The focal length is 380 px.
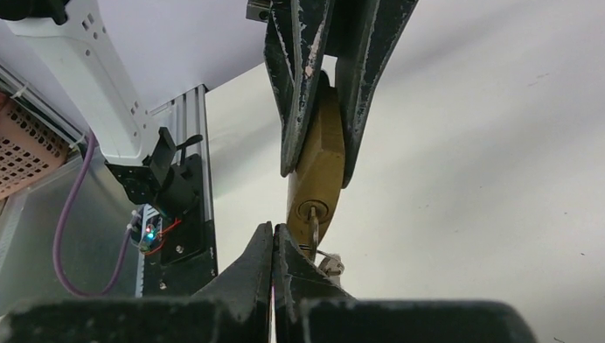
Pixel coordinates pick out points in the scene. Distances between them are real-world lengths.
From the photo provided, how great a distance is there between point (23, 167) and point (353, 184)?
0.731 meters

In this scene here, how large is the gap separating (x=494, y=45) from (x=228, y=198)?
42.5 centimetres

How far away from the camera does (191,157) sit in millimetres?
635

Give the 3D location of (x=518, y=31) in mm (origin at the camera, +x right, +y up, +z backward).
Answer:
(288, 188, -534)

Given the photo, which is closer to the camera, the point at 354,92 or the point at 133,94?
the point at 354,92

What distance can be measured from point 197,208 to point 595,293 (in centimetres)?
46.2

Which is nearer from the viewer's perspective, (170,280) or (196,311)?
(196,311)

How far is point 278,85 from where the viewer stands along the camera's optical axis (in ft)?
0.593

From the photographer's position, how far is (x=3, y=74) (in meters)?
0.659

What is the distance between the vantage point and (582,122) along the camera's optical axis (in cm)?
41.8

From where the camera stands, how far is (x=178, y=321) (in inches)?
1.25

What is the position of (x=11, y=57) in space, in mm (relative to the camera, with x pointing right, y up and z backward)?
(-531, 209, -659)

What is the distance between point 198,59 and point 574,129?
0.615 meters

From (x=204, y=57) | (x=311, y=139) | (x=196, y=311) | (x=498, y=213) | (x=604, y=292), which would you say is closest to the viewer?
(x=196, y=311)

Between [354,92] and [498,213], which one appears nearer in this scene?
[354,92]

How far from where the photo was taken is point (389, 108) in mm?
538

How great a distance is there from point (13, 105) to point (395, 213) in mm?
740

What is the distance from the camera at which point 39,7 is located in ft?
0.930

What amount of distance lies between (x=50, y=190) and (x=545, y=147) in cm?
88.1

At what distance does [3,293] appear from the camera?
2.050 ft

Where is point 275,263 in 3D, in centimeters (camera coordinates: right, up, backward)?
(-0.7, -2.5, -10.3)

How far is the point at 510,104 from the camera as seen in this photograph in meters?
0.466

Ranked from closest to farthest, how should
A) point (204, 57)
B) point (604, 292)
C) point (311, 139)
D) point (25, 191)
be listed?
1. point (311, 139)
2. point (604, 292)
3. point (204, 57)
4. point (25, 191)
